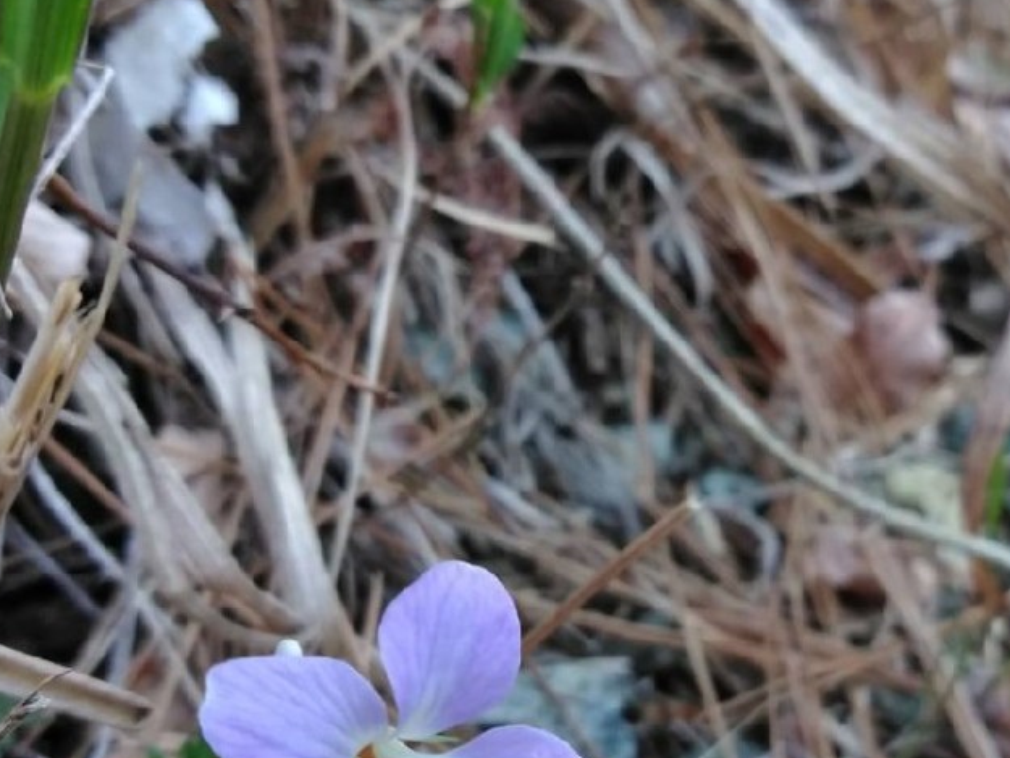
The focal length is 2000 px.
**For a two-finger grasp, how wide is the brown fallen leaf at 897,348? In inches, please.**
0.4in

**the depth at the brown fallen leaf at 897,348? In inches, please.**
7.1in

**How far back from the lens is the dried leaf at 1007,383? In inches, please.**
6.7in

